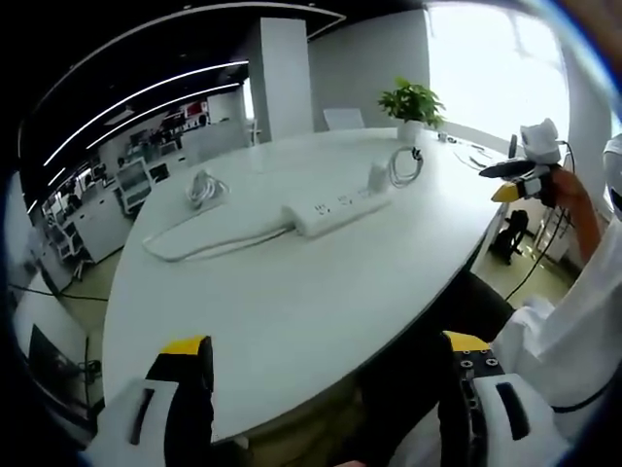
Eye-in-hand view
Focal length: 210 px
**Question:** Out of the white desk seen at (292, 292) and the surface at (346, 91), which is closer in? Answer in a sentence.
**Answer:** Between the surface at (346, 91) and the white desk seen at (292, 292), the nearer to the camera turns out to be the white desk seen at (292, 292).

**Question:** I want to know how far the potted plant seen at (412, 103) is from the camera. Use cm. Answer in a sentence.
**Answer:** From the viewpoint of this photo, the potted plant seen at (412, 103) is 77.4 centimeters away.

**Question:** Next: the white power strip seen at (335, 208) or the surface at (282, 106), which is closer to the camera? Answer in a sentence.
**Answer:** Between the surface at (282, 106) and the white power strip seen at (335, 208), the nearer to the camera turns out to be the white power strip seen at (335, 208).

